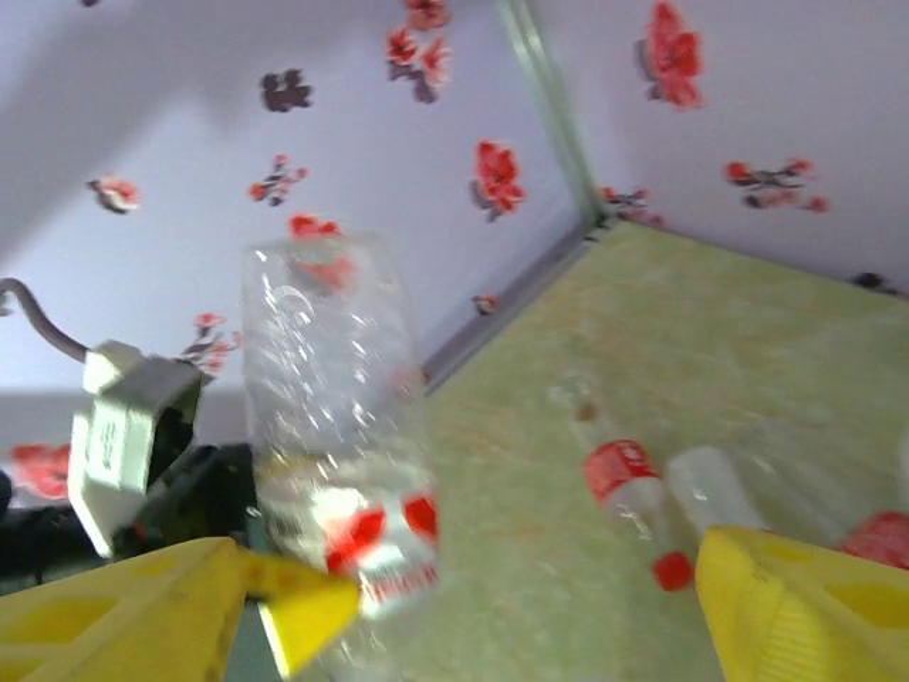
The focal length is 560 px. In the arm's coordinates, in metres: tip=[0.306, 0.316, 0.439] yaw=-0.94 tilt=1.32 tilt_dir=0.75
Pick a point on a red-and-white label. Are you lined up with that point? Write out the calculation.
Red-and-white label: at (384, 549)
Where the gripper would land if lowered straight down: below the image
Offset right in the image: about -0.083 m
Offset up in the image: about 0.068 m
Image right, in the arm's axes = (cos(yaw), sin(yaw)) = (cos(-0.94), sin(-0.94)) = (0.590, -0.808)
Image up, in the arm's axes = (-sin(yaw), cos(yaw)) = (0.808, 0.590)
Move = offset right * image right + offset up * image up = -0.083 * (0.590, -0.808) + 0.068 * (0.808, 0.590) = (0.006, 0.107) m
New position = tip + move = (0.306, 0.316) + (0.006, 0.107) = (0.312, 0.423) m
Length of the move = sqrt(0.006^2 + 0.107^2) = 0.107 m
Lined up (within 0.02 m)? 0.107 >= 0.02, so no
